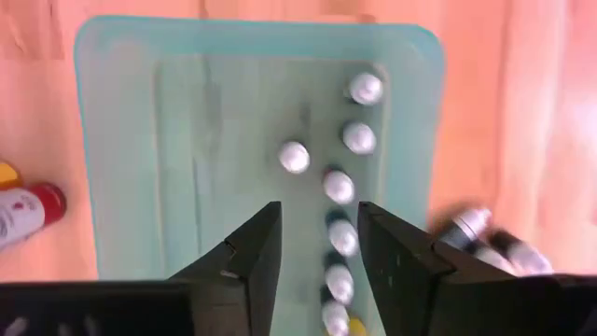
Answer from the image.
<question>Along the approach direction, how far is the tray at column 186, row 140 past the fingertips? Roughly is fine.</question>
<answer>12 cm.</answer>
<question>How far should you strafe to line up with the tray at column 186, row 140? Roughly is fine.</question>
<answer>Left: 9 cm.</answer>
